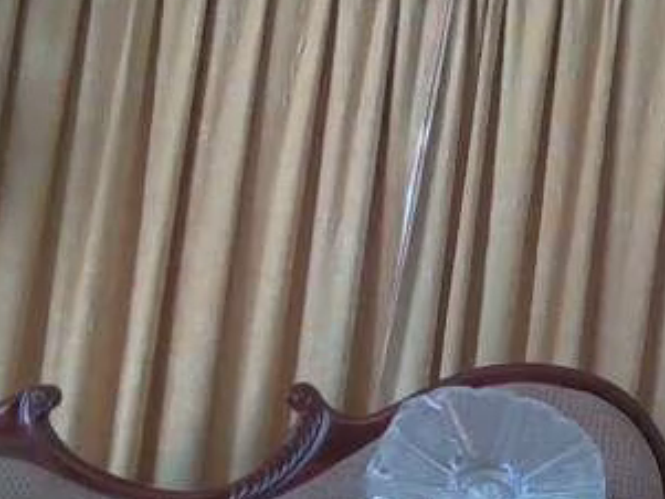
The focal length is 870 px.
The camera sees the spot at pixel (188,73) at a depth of 2514mm.
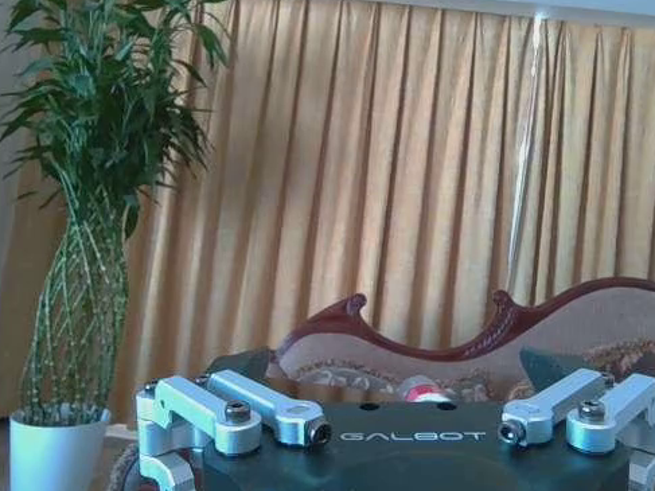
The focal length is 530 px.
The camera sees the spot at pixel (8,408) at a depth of 2731mm.
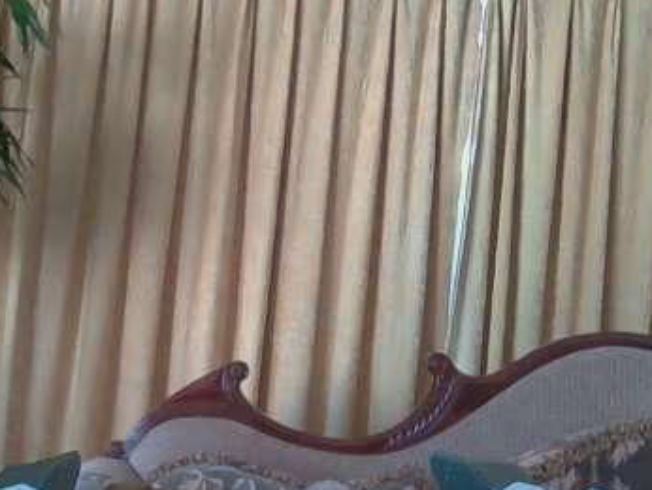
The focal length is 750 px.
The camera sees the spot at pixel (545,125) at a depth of 2791mm.
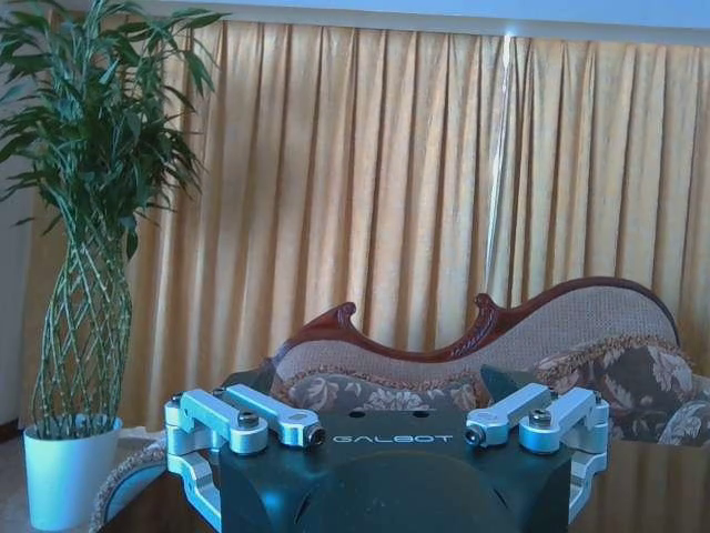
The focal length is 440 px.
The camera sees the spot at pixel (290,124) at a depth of 2391mm.
